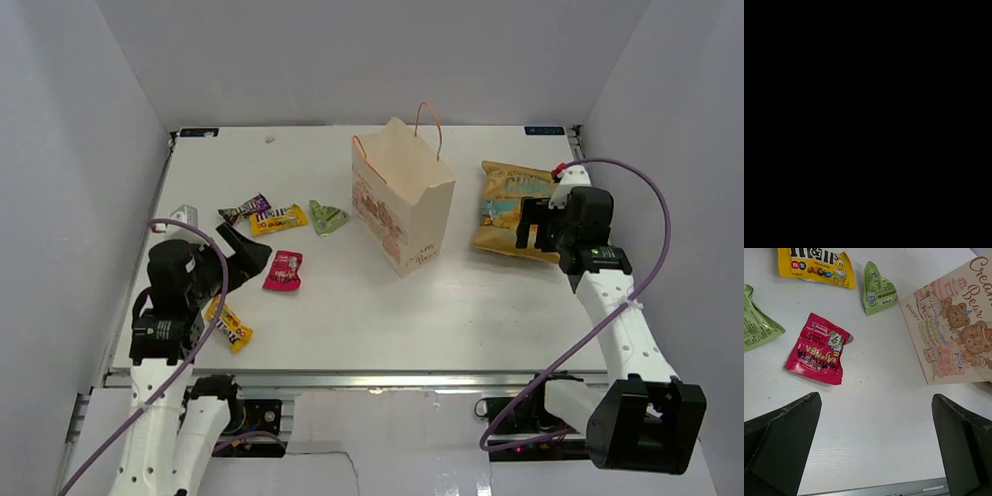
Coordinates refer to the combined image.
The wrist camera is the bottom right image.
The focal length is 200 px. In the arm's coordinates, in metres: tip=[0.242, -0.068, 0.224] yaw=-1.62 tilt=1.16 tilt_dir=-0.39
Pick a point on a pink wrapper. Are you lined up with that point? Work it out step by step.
Pink wrapper: at (819, 349)
Where the gripper would land if it went straight down: (796, 402)
Gap right in the image ≈ 0.028 m
Gap up in the image ≈ 0.087 m
Image right, in the arm's axes = (cos(yaw), sin(yaw)) = (cos(-1.62), sin(-1.62)) = (-0.049, -0.999)
Image up, in the arm's axes = (-sin(yaw), cos(yaw)) = (0.999, -0.049)
Move = gap right · image right + gap up · image up = 0.028 · (-0.049, -0.999) + 0.087 · (0.999, -0.049) = (0.086, -0.032) m
New position = tip + move = (0.242, -0.068) + (0.086, -0.032) = (0.328, -0.100) m
Length of the move = √(0.086² + (-0.032)²) = 0.092 m
Lined up (within 0.02 m)? 0.092 ≥ 0.02, so no
